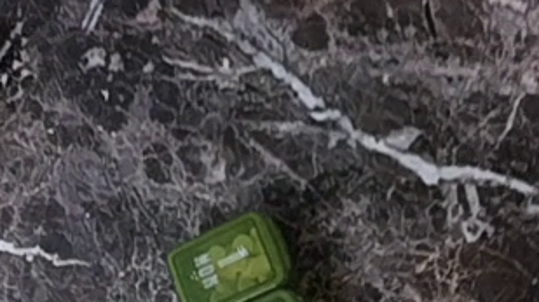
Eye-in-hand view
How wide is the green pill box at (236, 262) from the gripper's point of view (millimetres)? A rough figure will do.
~27 millimeters.
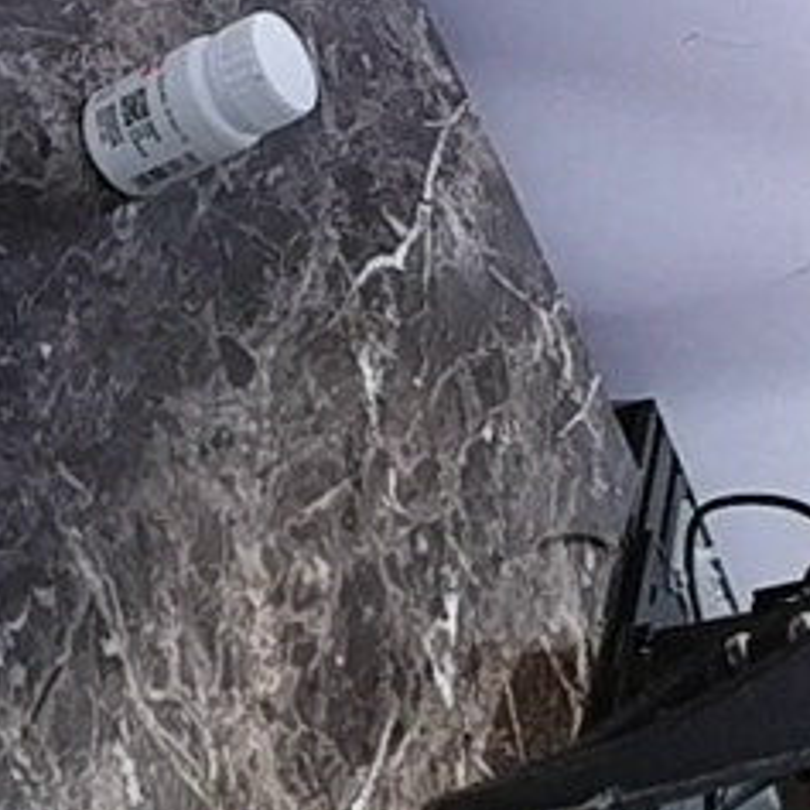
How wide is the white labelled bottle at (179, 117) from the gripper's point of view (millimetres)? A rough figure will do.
~30 millimeters.
